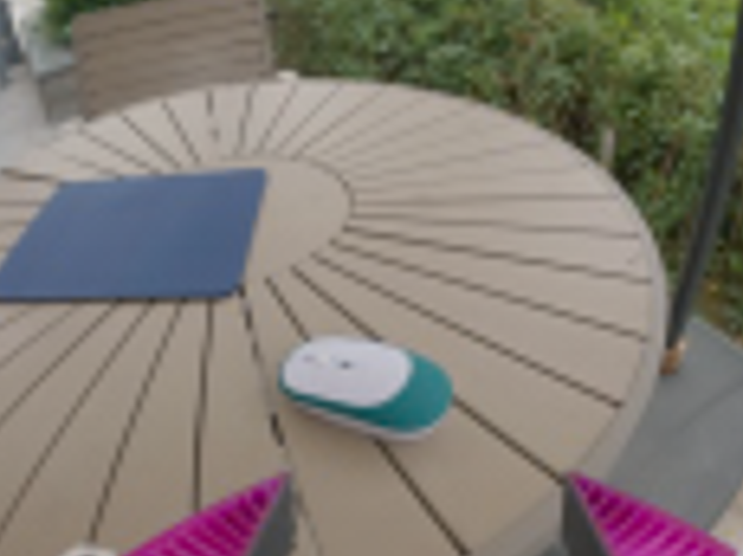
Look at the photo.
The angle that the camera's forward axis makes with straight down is 53°.
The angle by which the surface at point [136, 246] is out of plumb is 89°.
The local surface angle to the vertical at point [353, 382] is 81°.
